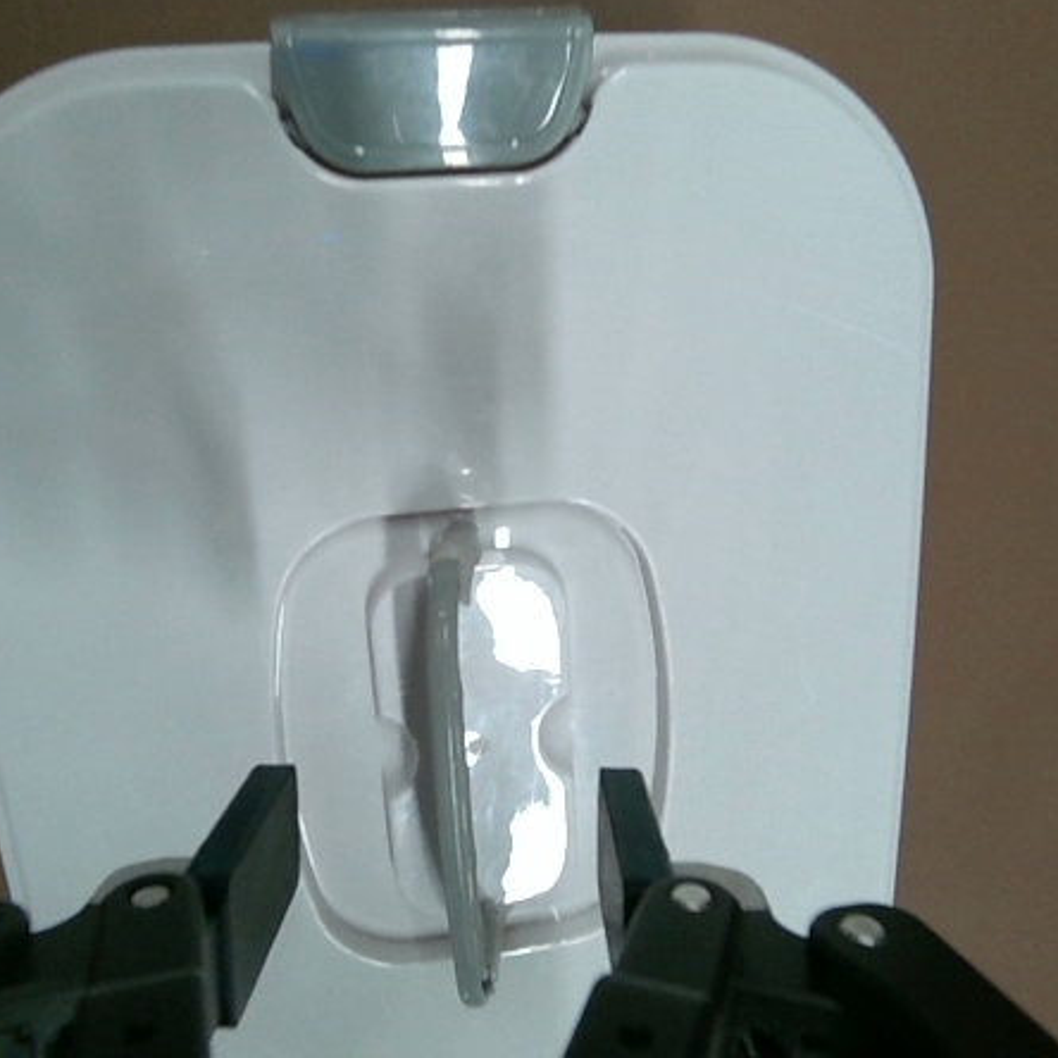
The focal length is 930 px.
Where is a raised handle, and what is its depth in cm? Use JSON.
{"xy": [453, 749], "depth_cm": 21.1}
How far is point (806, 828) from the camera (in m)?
0.256
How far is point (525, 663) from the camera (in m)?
0.225
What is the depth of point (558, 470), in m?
0.216
